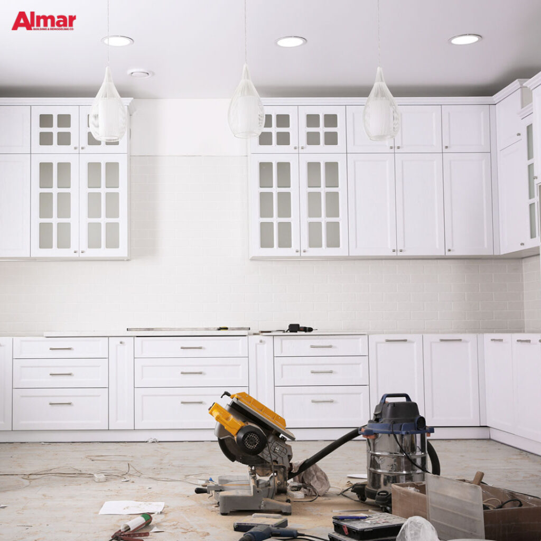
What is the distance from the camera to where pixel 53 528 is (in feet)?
9.11

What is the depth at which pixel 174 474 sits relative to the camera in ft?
12.9

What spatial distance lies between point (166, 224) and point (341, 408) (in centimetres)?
226

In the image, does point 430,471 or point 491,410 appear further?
point 491,410

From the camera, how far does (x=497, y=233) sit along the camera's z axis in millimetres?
5551

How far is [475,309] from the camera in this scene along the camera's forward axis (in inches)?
231

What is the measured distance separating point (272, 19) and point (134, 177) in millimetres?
2108

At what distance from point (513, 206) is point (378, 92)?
9.48 feet

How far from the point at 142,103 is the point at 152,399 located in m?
2.69

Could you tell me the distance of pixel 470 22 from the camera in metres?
4.50

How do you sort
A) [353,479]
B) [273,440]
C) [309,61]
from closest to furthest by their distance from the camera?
[273,440] < [353,479] < [309,61]

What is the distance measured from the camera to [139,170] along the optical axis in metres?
5.86

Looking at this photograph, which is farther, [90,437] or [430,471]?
[90,437]

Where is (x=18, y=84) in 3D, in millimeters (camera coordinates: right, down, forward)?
(-2171, -1602, 5516)

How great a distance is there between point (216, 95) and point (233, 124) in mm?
3145

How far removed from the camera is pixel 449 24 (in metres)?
4.52

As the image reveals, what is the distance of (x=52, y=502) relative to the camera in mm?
3268

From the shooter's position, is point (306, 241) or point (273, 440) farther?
point (306, 241)

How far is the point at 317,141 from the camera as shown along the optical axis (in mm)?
5574

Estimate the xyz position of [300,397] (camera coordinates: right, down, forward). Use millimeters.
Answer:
(244, 1039, 5230)

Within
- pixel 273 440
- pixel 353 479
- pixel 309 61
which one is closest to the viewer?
pixel 273 440

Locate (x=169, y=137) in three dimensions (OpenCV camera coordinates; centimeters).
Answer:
(-93, -123, 588)

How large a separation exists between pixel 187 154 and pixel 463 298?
2.86 metres
